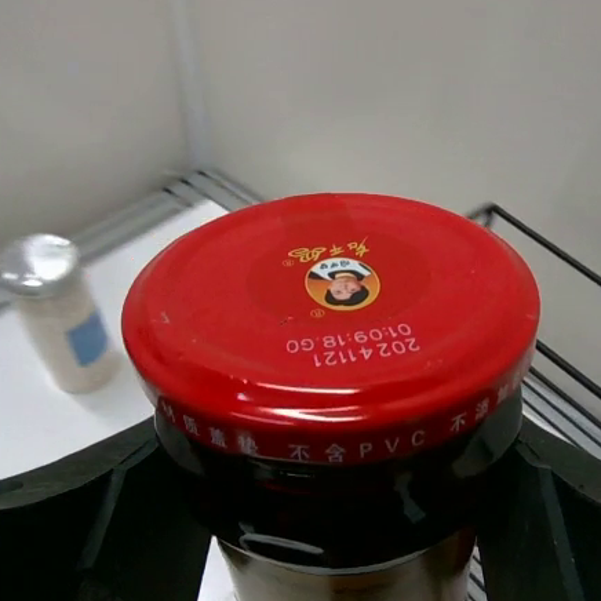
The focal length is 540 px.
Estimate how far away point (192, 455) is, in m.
0.08
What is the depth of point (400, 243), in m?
0.09
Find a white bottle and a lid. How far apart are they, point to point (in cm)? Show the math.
White bottle: pixel (40, 268), depth ≈ 40.0 cm
Lid: pixel (328, 327), depth ≈ 7.6 cm
Offset across the image ≈ 24.1 cm
Depth offset = 40.0 − 7.6 = 32.4 cm
Straight-line distance = √(offset across the image² + depth offset²) = √(24.1² + 32.4²) = 40.4 cm
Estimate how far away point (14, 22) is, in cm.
50.5
